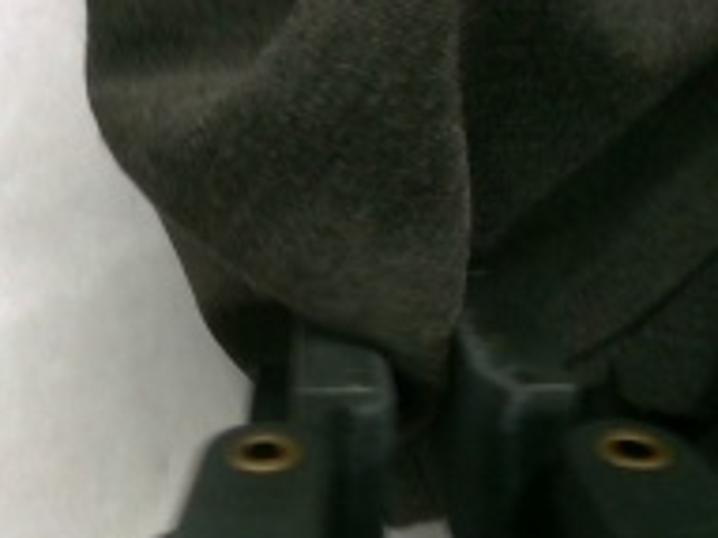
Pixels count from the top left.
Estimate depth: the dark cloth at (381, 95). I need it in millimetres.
82mm.

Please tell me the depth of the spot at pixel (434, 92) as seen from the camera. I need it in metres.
0.081m.

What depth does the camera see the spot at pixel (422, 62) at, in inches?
3.2in.

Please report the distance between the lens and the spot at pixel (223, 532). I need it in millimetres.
62mm.

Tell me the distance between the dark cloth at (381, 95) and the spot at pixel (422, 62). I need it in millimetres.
5mm.

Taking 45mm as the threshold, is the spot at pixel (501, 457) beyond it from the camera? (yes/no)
Yes.

